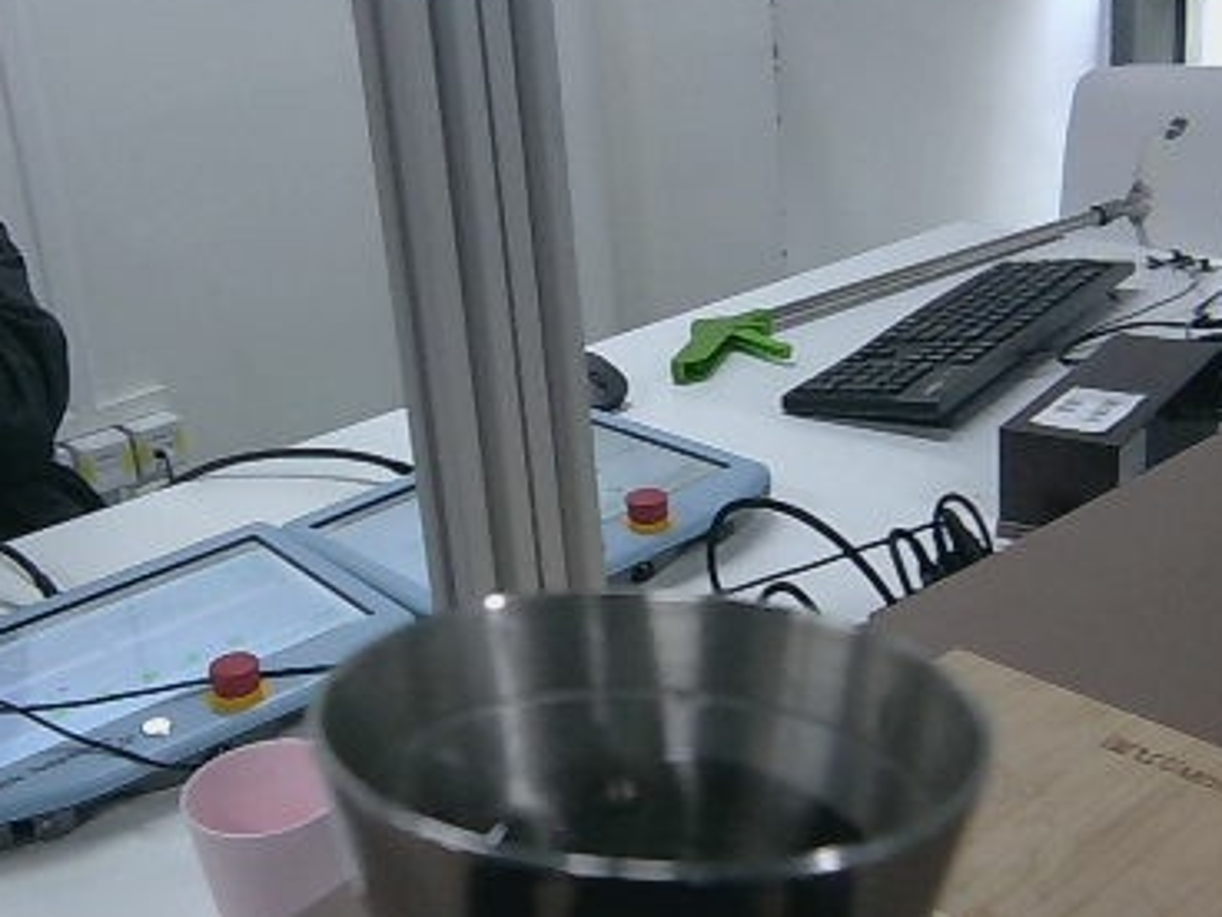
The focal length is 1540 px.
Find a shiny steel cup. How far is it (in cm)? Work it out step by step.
Position in the image: (615, 908)
Opposite edges: (366, 897), (934, 897)
Apparent span = 934 - 366 = 568 px
Physical span ≈ 6.0 cm
Depth = focal length * physical span / apparent span = 1540 * 6.0 / 568 = 16.3 cm
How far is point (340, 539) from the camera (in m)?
1.063
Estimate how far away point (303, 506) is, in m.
1.180
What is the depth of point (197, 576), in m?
1.016
